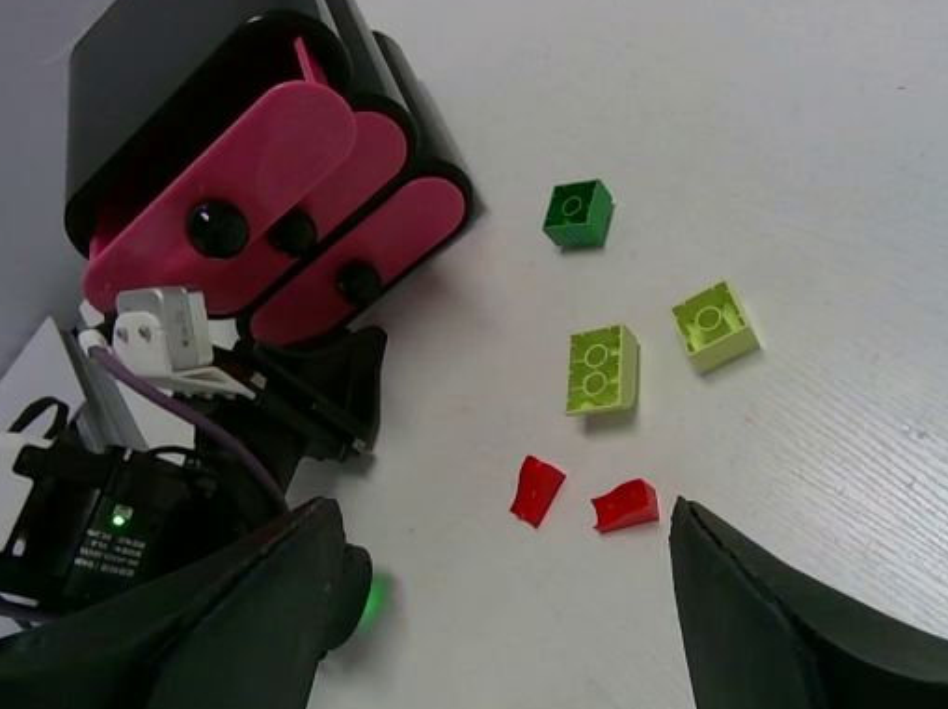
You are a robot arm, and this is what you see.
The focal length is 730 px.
sideways offset of the small dark green lego at pixel <576, 220> from fingertips: right by 2.8 centimetres
the small dark green lego at pixel <576, 220> ahead of fingertips along the approach axis: 29.0 centimetres
